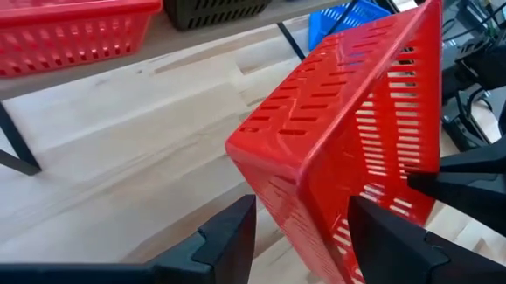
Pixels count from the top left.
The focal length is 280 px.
TCP lateral offset to the red basket at (61, 34) (centimeters): 13.0 left
fingertip-to-black basket at (206, 13) lateral offset (centimeters): 6.9 left
vertical error from the gripper axis to the black basket at (206, 13), wrist view (centimeters): 8.8 up
